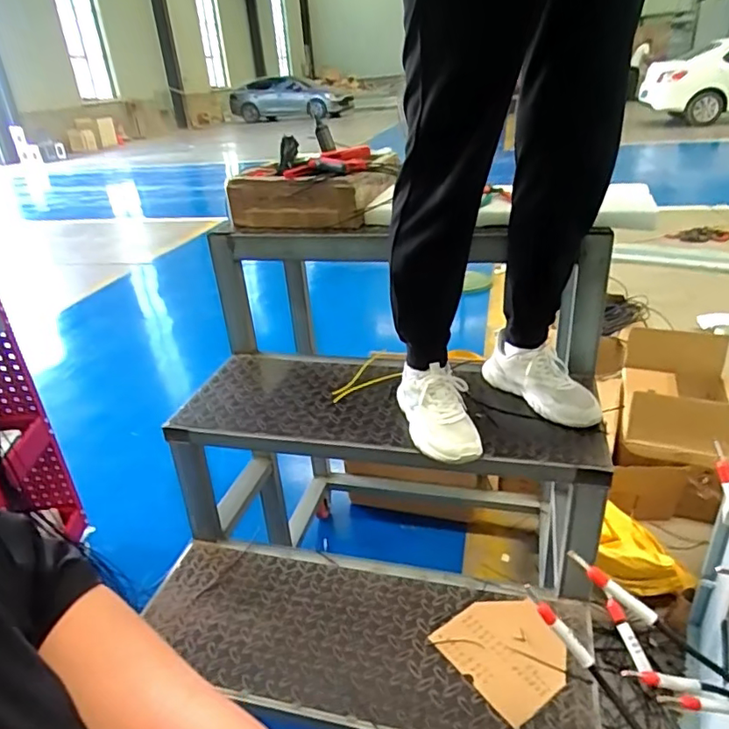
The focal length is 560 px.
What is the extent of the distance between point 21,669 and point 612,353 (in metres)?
2.317

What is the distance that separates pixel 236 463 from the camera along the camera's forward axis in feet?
4.493

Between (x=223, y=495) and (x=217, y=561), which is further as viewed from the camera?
(x=223, y=495)

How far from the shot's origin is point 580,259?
3.220ft

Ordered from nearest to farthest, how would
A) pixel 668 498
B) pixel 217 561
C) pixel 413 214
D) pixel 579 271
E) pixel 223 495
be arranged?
pixel 413 214 < pixel 579 271 < pixel 217 561 < pixel 223 495 < pixel 668 498

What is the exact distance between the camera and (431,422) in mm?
929

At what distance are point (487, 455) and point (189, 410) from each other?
547 millimetres

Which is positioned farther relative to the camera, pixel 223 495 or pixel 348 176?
pixel 223 495

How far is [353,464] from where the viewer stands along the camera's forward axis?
181.1 cm

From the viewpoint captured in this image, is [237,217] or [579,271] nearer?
[579,271]

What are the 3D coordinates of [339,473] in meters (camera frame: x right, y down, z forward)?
(-0.081, 0.353, 1.821)

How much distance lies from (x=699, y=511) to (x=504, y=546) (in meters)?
0.623

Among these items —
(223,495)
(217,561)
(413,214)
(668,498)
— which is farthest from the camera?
(668,498)

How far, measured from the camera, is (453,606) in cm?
100.7

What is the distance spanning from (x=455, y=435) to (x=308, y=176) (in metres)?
0.562

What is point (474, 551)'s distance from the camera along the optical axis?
67.73 inches

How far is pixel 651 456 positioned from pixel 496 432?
0.950 metres

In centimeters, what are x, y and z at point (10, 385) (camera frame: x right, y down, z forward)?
(-92.5, 5.6, 147.0)

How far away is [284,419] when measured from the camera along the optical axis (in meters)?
1.024

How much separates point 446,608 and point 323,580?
0.762 feet

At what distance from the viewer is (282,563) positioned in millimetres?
1104

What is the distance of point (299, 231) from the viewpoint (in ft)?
3.540

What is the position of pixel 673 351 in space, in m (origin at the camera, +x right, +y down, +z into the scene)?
(1.105, -0.045, 2.014)
